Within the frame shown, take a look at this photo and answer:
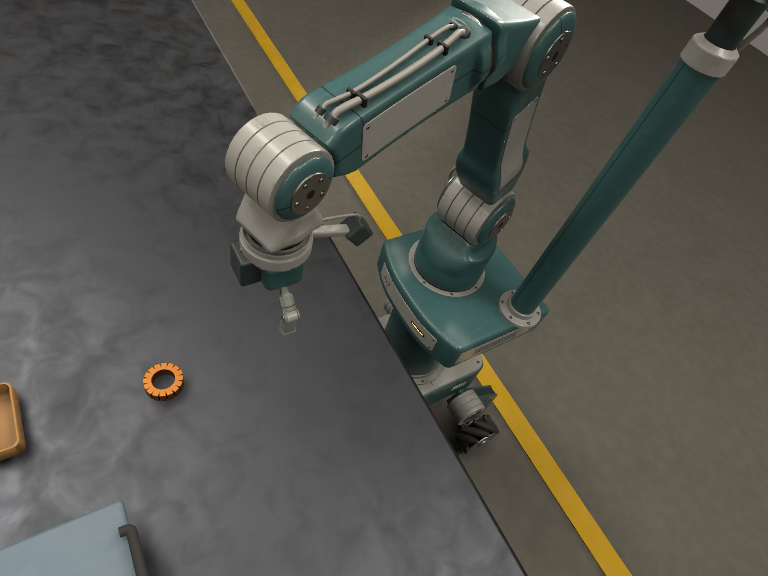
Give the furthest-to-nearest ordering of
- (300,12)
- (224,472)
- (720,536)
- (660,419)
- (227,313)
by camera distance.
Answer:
1. (300,12)
2. (660,419)
3. (720,536)
4. (227,313)
5. (224,472)

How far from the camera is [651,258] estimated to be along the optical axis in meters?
2.536

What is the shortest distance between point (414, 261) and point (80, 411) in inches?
25.10

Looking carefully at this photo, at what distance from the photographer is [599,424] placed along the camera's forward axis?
189.2 cm

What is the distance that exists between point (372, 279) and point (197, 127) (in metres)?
1.065

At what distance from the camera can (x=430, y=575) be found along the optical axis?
690 mm

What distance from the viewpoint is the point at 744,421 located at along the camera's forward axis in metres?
2.045

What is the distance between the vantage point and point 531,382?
194.0 cm

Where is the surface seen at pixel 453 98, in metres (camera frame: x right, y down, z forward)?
(0.070, -0.192, 0.512)

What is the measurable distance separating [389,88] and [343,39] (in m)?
3.094

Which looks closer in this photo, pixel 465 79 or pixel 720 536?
pixel 465 79

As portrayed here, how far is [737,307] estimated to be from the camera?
245.2cm

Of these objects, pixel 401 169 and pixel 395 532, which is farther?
pixel 401 169

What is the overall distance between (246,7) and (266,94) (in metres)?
0.900

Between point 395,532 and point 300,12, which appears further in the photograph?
point 300,12

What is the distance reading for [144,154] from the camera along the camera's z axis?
3.441 ft

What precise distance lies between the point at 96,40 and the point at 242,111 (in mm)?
421

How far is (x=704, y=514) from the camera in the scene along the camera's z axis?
1.763 meters

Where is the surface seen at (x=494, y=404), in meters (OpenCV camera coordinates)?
(0.402, 0.424, 1.840)

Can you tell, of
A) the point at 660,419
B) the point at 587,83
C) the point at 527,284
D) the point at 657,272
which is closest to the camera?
the point at 527,284

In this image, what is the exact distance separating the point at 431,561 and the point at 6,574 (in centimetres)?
50.4

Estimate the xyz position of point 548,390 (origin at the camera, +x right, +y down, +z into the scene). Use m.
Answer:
(0.630, 0.392, 1.934)

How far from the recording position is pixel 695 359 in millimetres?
2190
